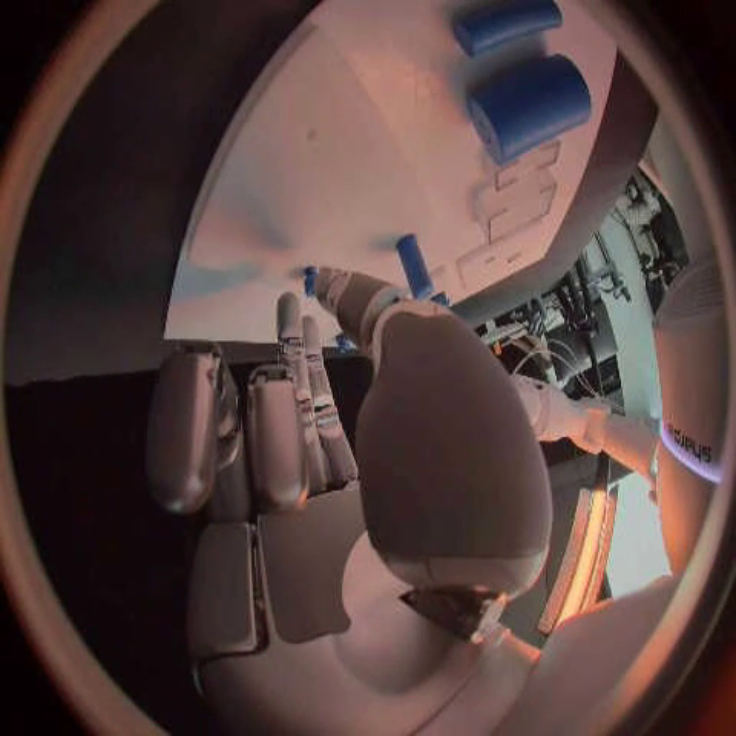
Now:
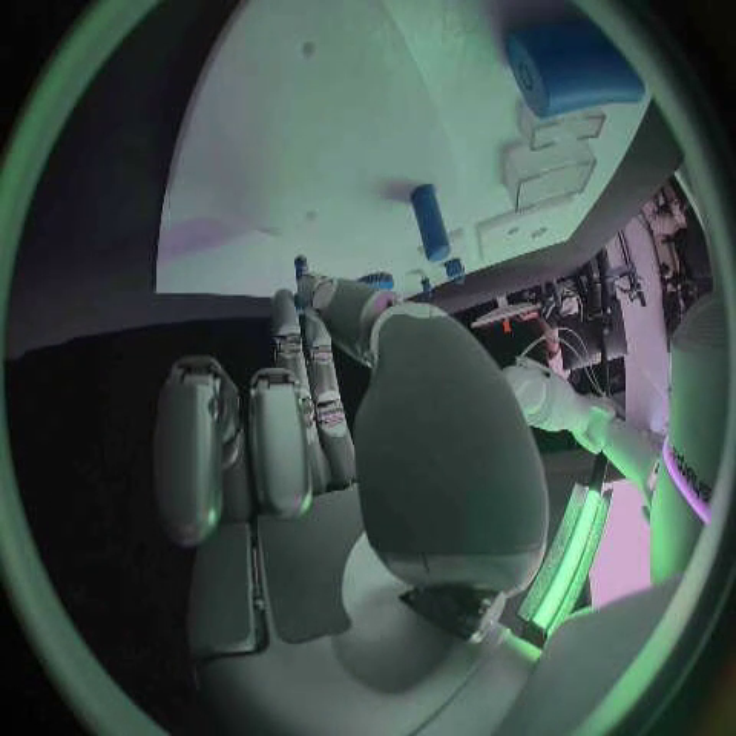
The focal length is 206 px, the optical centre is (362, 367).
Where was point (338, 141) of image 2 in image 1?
[336, 206]
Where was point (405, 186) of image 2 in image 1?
[391, 237]
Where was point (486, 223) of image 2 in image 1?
[465, 257]
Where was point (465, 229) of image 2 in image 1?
[446, 265]
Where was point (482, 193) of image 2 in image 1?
[458, 233]
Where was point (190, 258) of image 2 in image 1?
[204, 304]
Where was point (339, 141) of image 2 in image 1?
[337, 206]
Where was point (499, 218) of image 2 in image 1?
[475, 251]
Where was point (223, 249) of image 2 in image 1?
[234, 297]
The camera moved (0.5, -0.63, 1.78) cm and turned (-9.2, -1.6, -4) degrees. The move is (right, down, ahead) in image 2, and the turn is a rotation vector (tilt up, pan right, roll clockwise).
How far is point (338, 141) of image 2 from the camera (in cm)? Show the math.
Match in image 1: (336, 206)
Lens distortion: too large to triangulate
Depth by eye ≈ 7.6 cm
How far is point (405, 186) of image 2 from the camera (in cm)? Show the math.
Match in image 1: (391, 237)
Lens distortion: too large to triangulate
Depth by eye ≈ 11.5 cm
